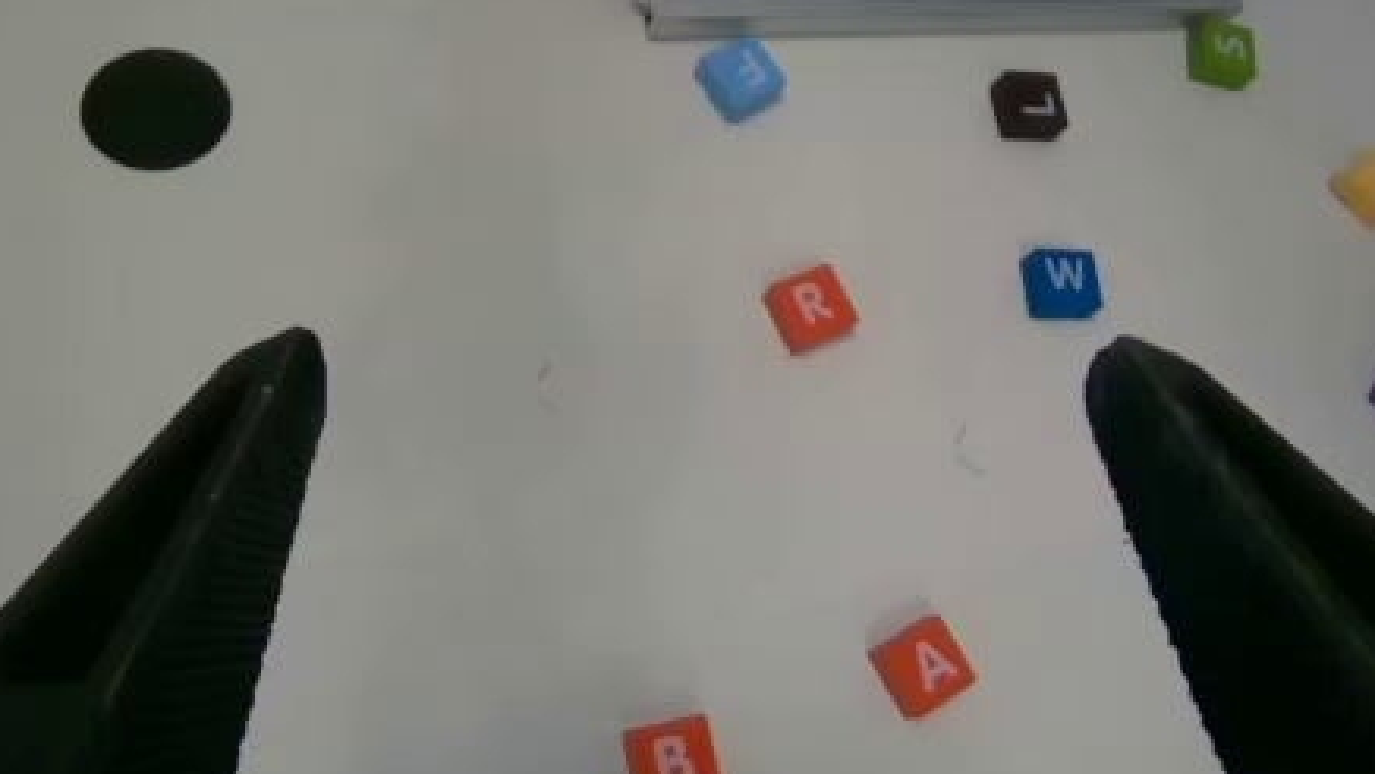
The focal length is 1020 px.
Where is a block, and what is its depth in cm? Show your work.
Position in the image: (671, 750)
Edges: (631, 773), (714, 755)
Span in pixels = √((714 − 631)² + (773 − 755)²) = 85 px
Real span ≈ 3.1 cm
Distance from the camera = focal length × real span / span in pixels = 1020 × 3.1 / 85 = 37.2 cm
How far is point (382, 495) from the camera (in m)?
0.388
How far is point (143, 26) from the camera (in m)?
0.430
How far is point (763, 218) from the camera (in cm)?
45.9
